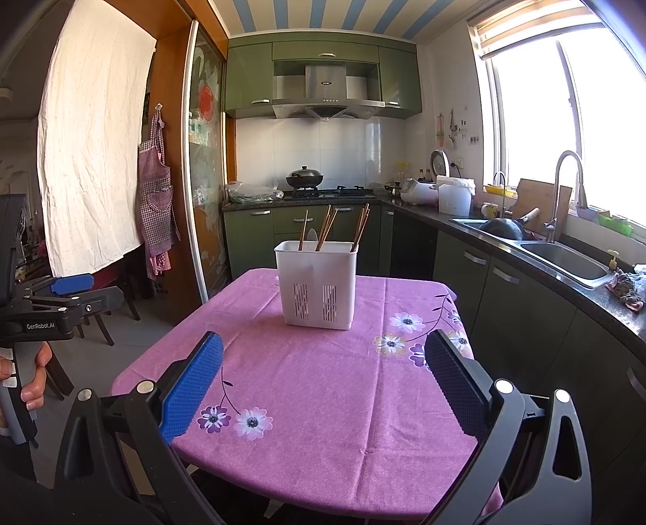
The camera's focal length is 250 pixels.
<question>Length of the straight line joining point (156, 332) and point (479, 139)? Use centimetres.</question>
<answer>I'd say 270.0 centimetres.</answer>
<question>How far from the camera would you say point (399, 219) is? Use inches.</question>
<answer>It's about 61.4 inches away.</answer>
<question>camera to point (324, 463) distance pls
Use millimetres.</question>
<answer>214 millimetres from the camera.</answer>
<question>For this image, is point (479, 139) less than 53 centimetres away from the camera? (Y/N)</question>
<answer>N</answer>
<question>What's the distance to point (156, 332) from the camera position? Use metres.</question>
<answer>Estimated at 1.534 metres.</answer>
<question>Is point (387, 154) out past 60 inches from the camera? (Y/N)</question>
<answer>Y</answer>
